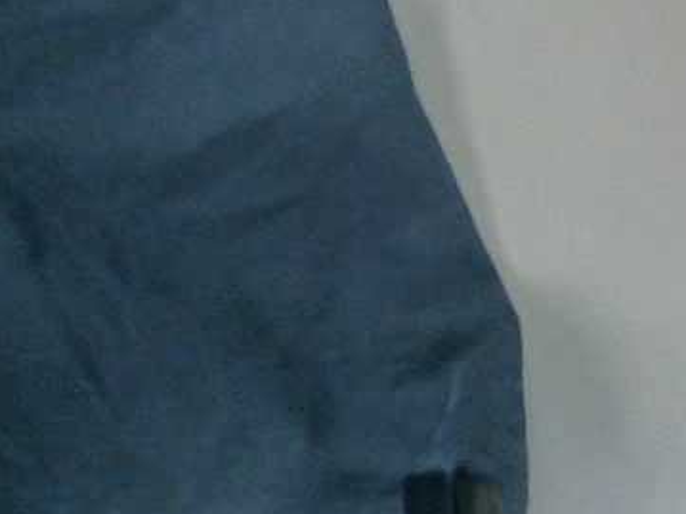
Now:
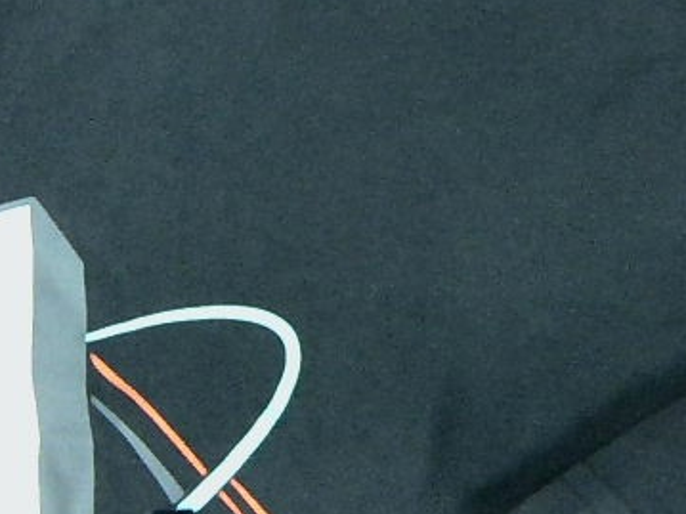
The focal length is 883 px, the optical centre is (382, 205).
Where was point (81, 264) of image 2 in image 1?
out of view
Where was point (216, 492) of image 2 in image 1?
out of view
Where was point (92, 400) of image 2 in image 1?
out of view
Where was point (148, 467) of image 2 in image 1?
out of view
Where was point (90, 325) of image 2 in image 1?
out of view
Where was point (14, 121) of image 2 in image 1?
out of view
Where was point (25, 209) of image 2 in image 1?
out of view
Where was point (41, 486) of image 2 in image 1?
out of view
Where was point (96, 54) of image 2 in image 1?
out of view
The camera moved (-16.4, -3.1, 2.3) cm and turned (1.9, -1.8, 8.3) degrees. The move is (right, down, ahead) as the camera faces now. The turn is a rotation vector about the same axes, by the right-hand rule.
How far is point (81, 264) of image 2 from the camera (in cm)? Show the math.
Same point in image 1: out of view, so can't triangulate
Estimated depth: about 21.4 cm
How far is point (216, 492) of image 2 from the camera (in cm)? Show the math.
Same point in image 1: out of view, so can't triangulate
Estimated depth: about 20.3 cm
